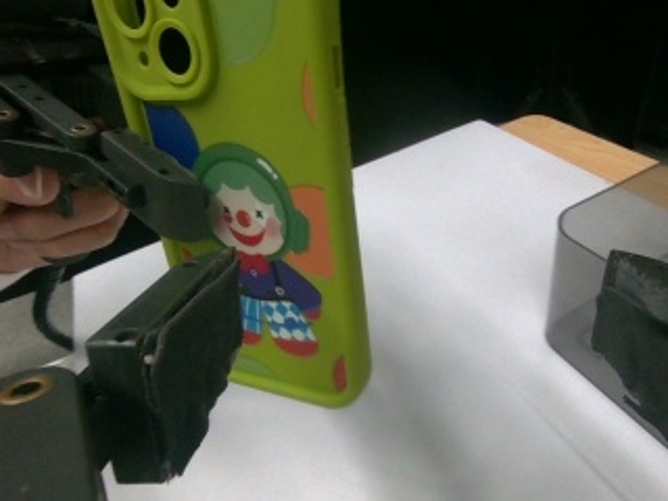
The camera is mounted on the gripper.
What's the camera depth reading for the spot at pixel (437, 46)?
roughly 108.2 cm
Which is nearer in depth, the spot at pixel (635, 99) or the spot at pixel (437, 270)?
the spot at pixel (437, 270)
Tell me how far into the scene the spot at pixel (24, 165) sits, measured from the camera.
roughly 15.2 cm
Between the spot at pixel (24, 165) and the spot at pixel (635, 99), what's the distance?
roughly 160.5 cm
